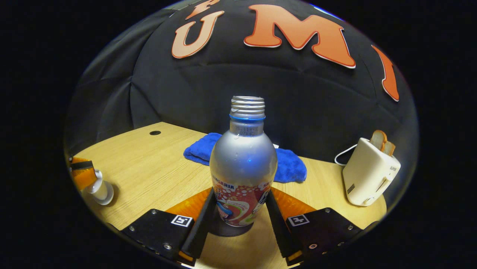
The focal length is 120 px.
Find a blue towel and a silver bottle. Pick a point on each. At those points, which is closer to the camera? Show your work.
Blue towel: pixel (292, 168), depth ≈ 27.2 cm
Silver bottle: pixel (244, 153), depth ≈ 8.5 cm
Comparison: 8.5 < 27.2
Answer: silver bottle
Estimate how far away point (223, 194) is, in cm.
9.8
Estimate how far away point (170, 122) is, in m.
0.548
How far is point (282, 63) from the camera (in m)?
0.262
